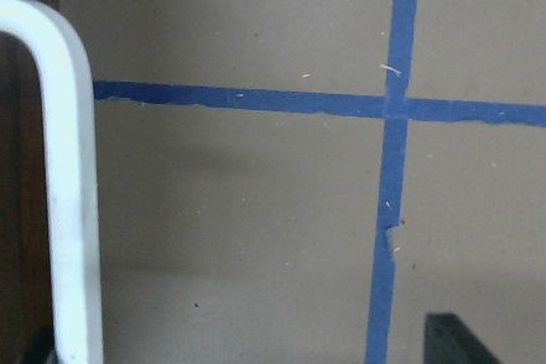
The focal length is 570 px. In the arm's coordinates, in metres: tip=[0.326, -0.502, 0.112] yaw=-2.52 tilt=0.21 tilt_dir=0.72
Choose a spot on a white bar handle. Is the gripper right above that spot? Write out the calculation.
White bar handle: pixel (68, 193)
Where the gripper would land: (278, 214)
Offset right in the image ≈ -0.037 m
Offset up in the image ≈ 0.045 m
Image right, in the arm's axes = (cos(yaw), sin(yaw)) = (cos(-2.52), sin(-2.52)) = (-0.813, -0.582)
Image up, in the arm's axes = (-sin(yaw), cos(yaw)) = (0.582, -0.813)
Move = offset right × image right + offset up × image up = -0.037 × (-0.813, -0.582) + 0.045 × (0.582, -0.813) = (0.056, -0.015) m
New position = tip + move = (0.326, -0.502) + (0.056, -0.015) = (0.382, -0.517) m
Distance to move = √(0.056² + (-0.015)²) = 0.058 m
Lined up (within 0.02 m)? 0.058 ≥ 0.02, so no
